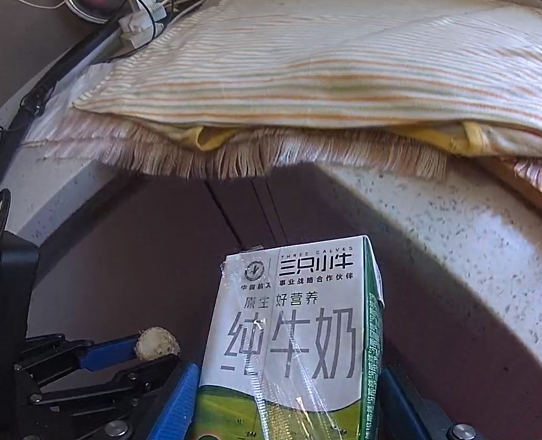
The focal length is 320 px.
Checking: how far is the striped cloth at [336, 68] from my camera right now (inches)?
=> 7.5 in.
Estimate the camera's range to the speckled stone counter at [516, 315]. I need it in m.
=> 0.099 m.
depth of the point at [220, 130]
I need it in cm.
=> 21.4 cm.
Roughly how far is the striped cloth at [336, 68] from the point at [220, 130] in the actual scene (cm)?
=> 8.8 cm.
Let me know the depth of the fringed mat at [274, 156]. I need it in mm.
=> 184 mm.
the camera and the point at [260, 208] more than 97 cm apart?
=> No.
